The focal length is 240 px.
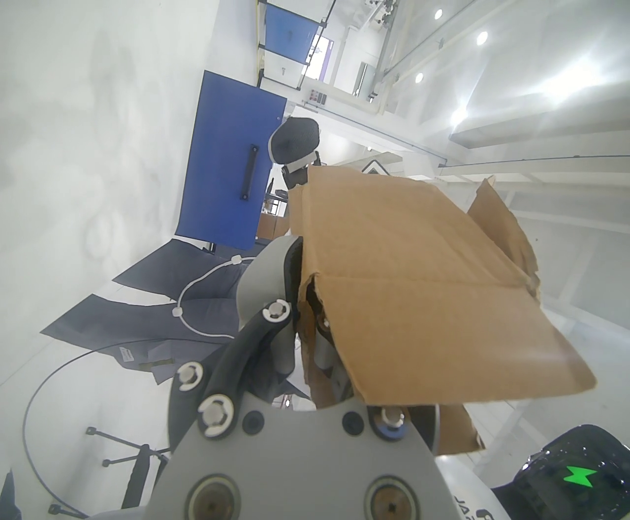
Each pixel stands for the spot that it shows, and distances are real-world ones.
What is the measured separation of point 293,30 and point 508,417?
787.6 centimetres

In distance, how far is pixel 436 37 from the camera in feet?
14.264

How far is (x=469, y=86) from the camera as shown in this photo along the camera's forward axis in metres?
4.390

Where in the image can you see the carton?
(409, 275)

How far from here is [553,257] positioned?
12.725 ft

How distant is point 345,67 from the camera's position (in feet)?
18.755

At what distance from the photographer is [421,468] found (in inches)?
2.01

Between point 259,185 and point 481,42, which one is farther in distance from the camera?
point 481,42

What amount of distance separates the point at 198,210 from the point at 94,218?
0.362m

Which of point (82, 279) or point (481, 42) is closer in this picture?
point (82, 279)

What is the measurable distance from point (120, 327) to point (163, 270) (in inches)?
8.12

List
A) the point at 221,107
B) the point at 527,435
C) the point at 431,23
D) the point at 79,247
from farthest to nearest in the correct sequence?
the point at 431,23, the point at 527,435, the point at 221,107, the point at 79,247

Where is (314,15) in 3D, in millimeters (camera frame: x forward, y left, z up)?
(3437, -134, 3801)

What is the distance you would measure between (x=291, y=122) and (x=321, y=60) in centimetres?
705.0

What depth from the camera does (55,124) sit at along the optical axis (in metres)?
0.163

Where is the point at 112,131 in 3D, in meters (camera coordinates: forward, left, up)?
(0.237, 0.205, 0.136)

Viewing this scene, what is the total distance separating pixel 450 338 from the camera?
0.229 feet

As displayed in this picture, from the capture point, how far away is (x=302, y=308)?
0.096 meters
